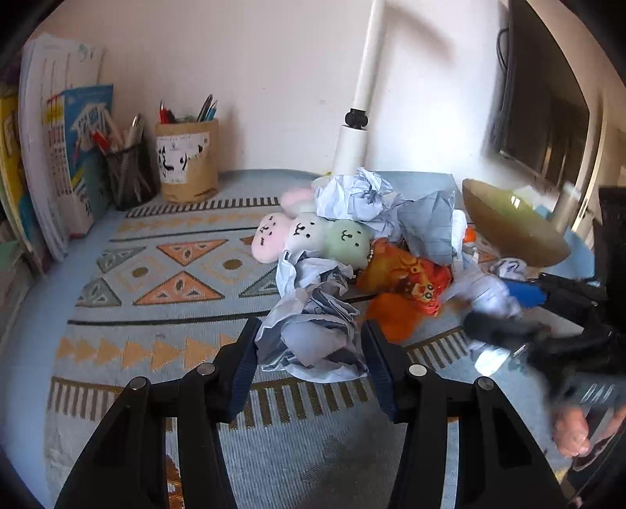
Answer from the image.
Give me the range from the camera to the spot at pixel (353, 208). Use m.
Roughly 0.200 metres from the viewpoint.
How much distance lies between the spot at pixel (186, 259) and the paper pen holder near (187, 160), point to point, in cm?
14.7 centimetres
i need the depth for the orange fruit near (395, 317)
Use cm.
I'd estimate 16.1 centimetres.
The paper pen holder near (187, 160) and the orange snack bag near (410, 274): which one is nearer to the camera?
The orange snack bag, by the look of it.
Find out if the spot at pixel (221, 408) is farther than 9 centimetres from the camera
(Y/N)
N
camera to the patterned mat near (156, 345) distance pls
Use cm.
Its depth is about 14.4 centimetres.
